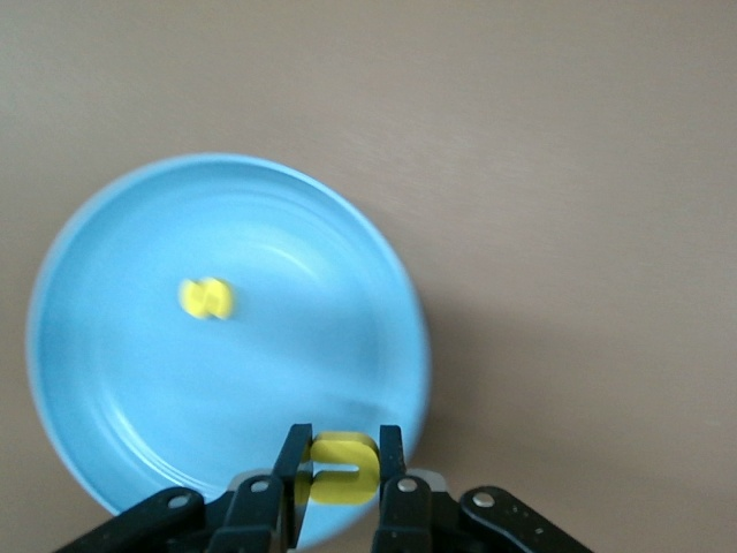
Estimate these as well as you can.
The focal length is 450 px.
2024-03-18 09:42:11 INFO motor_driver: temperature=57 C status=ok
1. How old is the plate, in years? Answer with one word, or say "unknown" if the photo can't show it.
Unknown
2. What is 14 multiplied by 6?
14 multiplied by 6 is 84.
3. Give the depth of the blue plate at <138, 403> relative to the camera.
approximately 23.7 cm
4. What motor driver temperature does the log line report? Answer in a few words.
57 C
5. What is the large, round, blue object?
It is a plate.
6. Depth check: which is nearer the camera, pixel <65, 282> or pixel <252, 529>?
pixel <252, 529>
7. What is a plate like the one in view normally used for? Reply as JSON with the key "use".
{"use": "holding or serving food"}
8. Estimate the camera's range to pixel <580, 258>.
approximately 22.2 cm
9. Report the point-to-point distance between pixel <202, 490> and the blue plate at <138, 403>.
approximately 5.7 cm
